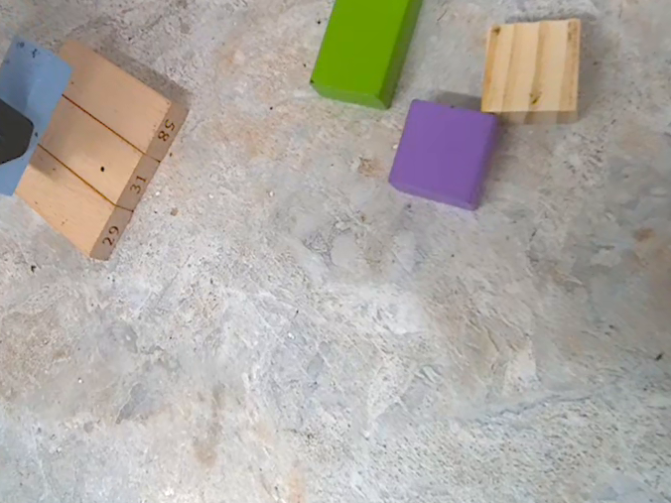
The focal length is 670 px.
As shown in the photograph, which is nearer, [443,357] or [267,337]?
[443,357]

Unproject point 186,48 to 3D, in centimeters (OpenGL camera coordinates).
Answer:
(-7.1, 8.8, -29.7)

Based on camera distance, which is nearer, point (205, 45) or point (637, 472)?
point (637, 472)

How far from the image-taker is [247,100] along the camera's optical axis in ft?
0.932

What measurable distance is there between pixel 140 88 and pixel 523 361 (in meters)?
0.185

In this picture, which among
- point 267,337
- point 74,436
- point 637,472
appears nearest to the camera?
point 637,472

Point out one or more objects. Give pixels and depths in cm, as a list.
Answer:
- bar [34, 86]: 27.3 cm

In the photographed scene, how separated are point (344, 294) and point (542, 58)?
0.340 ft

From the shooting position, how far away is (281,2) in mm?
285

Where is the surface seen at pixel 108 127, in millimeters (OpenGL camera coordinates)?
(-105, 52, -288)

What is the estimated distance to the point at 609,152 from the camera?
9.40 inches

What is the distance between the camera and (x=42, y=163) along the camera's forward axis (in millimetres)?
297

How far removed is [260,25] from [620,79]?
0.464 feet

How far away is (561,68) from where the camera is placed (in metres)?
0.232

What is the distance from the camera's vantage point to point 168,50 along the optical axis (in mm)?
301

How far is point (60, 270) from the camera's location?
30.3 cm

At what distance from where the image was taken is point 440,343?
9.75 inches

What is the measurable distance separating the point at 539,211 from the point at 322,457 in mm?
113
